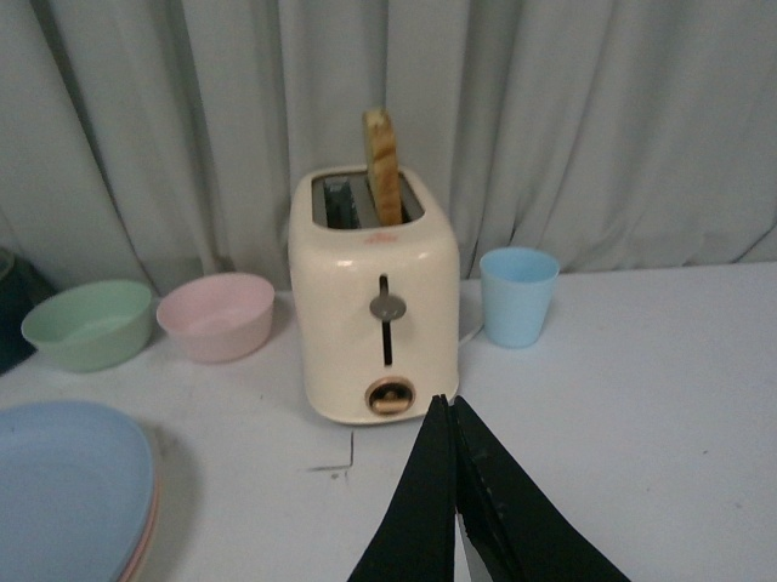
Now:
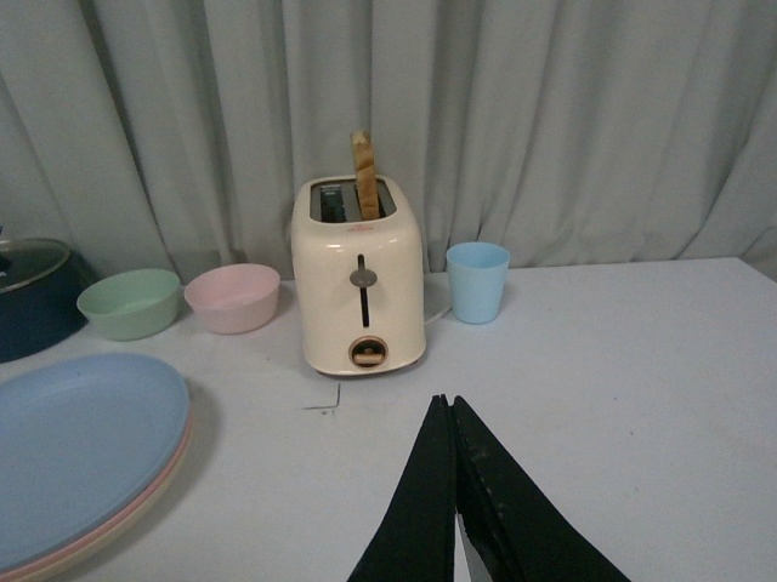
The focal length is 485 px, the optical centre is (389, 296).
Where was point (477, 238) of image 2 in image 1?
[511, 240]
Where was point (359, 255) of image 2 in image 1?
[382, 275]
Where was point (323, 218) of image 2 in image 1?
[329, 223]
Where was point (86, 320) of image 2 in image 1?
[35, 349]
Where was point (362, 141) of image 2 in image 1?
[380, 122]
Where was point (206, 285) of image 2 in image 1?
[184, 302]
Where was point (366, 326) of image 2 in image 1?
[388, 365]
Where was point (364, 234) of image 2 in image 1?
[386, 247]
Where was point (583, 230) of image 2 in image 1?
[634, 231]
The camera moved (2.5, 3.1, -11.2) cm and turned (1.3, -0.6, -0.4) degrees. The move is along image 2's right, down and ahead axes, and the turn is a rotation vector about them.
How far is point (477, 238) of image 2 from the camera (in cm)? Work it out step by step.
Same point in image 1: (511, 240)
Lens distortion: small
With the camera's turn undone = (511, 240) rotated by (-1.3, 0.6, 0.4) degrees = (516, 252)
Shift in x = 516 - 477 = 39 px
Pixels from centre = 516 - 389 = 127 px
Depth = (focal length * move right - pixels from centre * move ahead) / shift = (485 * 2.5 - 127 * (-11.2)) / 39 = (1212.5 - (-1422.4)) / 39 = 2634.9 / 39 = 67.6 cm
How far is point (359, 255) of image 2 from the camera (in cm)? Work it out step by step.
Same point in image 1: (382, 275)
Lens distortion: small
With the camera's turn undone = (382, 275) rotated by (-1.3, 0.6, 0.4) degrees = (387, 286)
Shift in y = 286 - 255 = 31 px
Pixels from centre = 286 - 296 = -10 px
Depth = (focal length * move down - pixels from centre * move ahead) / shift = (485 * 3.1 - (-10) * (-11.2)) / 31 = (1503.5 - 112) / 31 = 1391.5 / 31 = 44.9 cm
